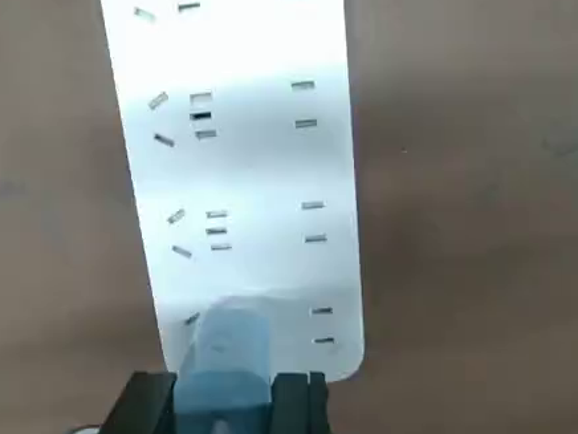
A straight line from the power strip at pixel (228, 128) to the Apple phone charger at pixel (223, 406) would be 9.4 centimeters long.
Looking at the power strip at pixel (228, 128) and the spot at pixel (142, 327), what sits nearer the lens is the power strip at pixel (228, 128).
The z-distance from the camera to the Apple phone charger at pixel (223, 406) is 13.0 centimeters.
Relative to the camera, the spot at pixel (142, 181) sits at a depth of 18.4 centimeters.
The distance between the lens and the spot at pixel (358, 333) is 19.9 centimeters.
Of the spot at pixel (180, 81) and the spot at pixel (158, 420), nearest the camera position is the spot at pixel (158, 420).
The straight-line distance between the spot at pixel (142, 181) and the spot at pixel (180, 81) is 3.8 centimeters.
